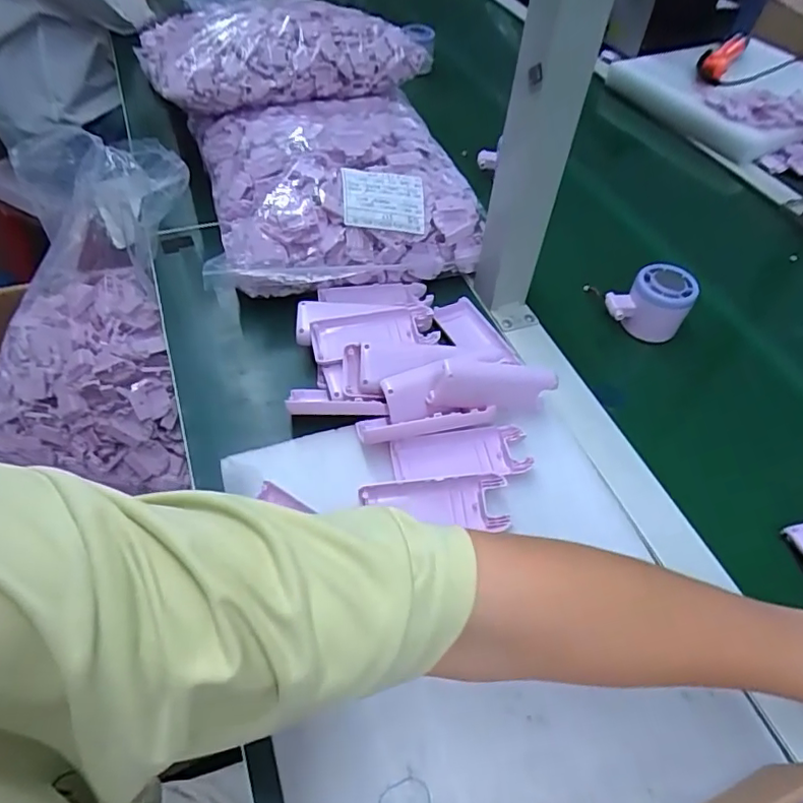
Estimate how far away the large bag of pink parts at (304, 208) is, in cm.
59.7
